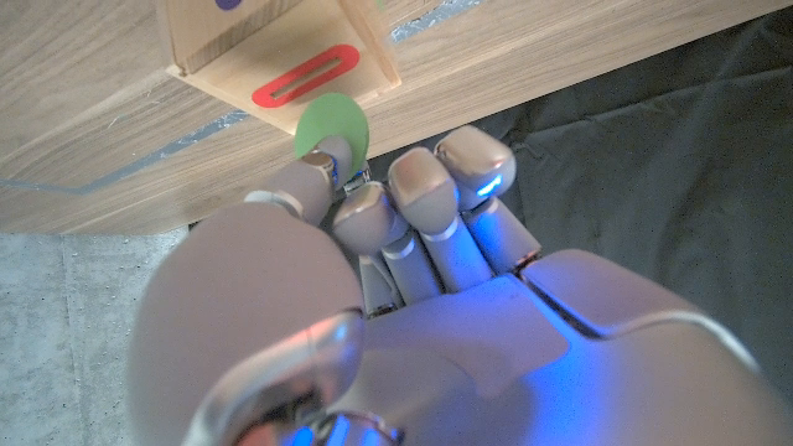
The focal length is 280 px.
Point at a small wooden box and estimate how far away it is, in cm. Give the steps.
Location: (268, 53)
Edge pixels: (170, 66), (395, 66)
Size in pixels = 395 − 170 = 225 px
Real size ≈ 11.3 cm
Depth = focal length × real size ÷ size in pixels = 280 × 11.3 ÷ 225 = 14.1 cm
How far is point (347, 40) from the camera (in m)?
0.14
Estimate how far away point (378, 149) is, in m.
0.51
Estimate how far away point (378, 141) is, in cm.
47.4
